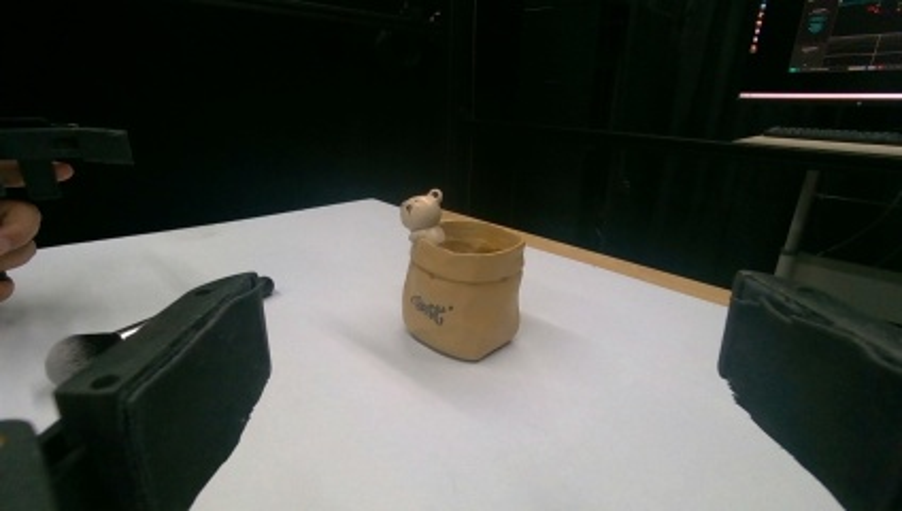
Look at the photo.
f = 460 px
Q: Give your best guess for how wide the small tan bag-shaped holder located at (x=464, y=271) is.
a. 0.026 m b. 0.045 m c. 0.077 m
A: c.
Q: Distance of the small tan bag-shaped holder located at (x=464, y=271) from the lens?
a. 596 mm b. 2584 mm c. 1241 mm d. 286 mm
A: d.
